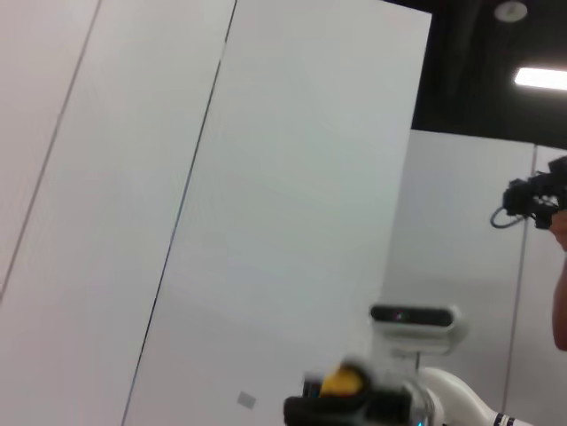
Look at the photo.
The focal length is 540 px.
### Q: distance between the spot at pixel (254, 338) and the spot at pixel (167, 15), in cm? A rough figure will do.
59 cm

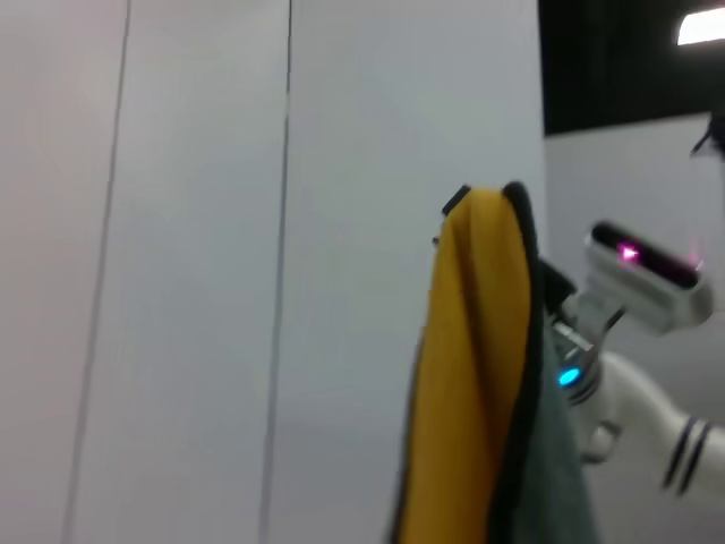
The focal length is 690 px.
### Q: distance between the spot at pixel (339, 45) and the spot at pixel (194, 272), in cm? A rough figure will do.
40 cm

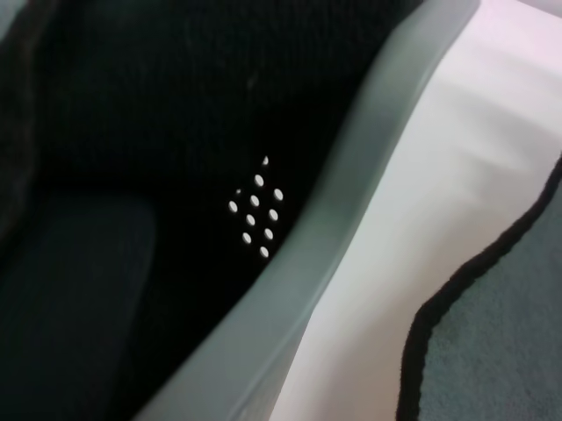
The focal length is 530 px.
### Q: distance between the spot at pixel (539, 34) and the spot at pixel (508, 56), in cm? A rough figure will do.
11 cm

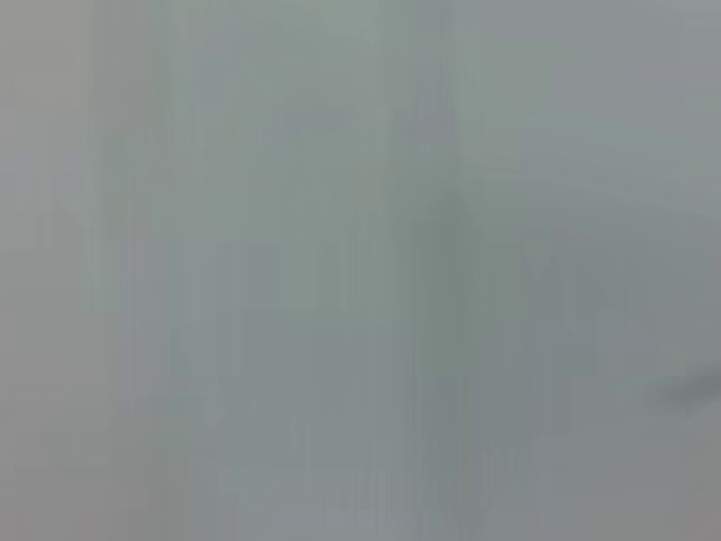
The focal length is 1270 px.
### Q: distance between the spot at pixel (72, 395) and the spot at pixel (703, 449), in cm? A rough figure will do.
45 cm

